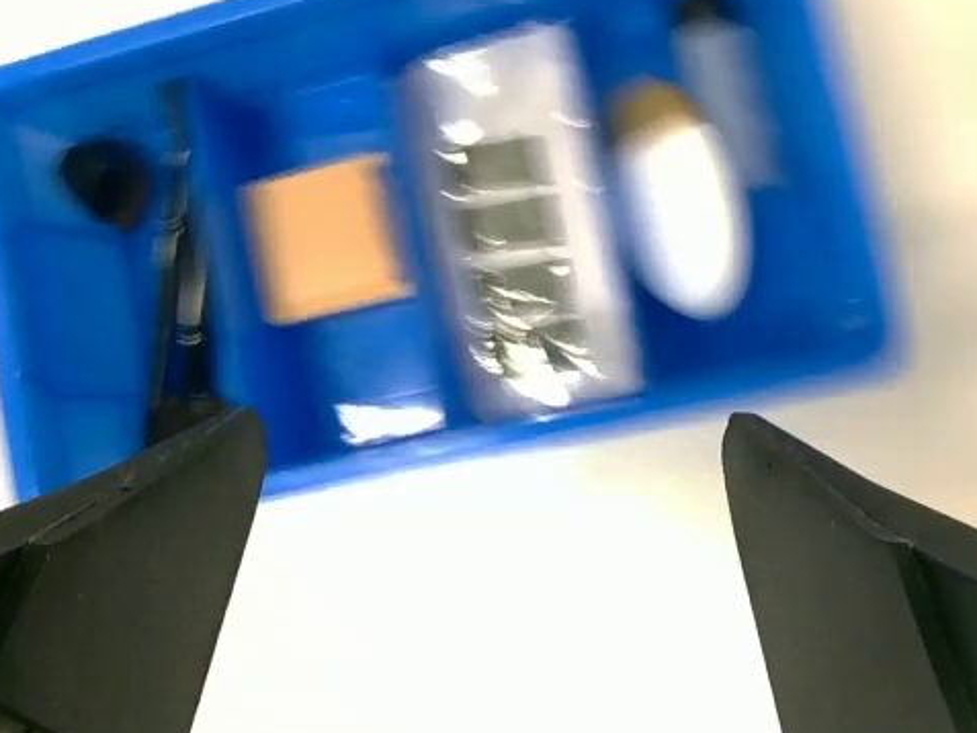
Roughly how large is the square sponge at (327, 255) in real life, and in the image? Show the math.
Physical span ≈ 6.7 cm
Endpoints: (309, 168), (339, 312)
Span in pixels = √((339 - 309)² + (312 - 168)²) = 147 px
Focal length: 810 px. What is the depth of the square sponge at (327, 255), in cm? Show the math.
Distance = focal length × physical span / span in pixels = 810 × 6.7 / 147 = 36.9 cm
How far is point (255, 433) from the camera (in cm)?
14.8
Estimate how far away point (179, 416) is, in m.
0.379
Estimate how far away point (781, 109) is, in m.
0.323
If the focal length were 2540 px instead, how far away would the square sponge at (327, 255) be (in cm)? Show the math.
Distance = focal length × physical span / span in pixels = 2540 × 6.7 / 147 = 115.8 cm
